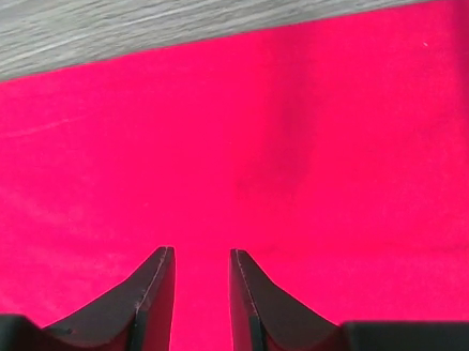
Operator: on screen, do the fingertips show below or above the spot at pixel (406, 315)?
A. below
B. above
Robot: B
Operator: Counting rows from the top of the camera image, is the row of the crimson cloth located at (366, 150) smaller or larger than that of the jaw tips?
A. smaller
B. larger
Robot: A
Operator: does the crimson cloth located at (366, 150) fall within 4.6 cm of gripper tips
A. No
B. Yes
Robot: A
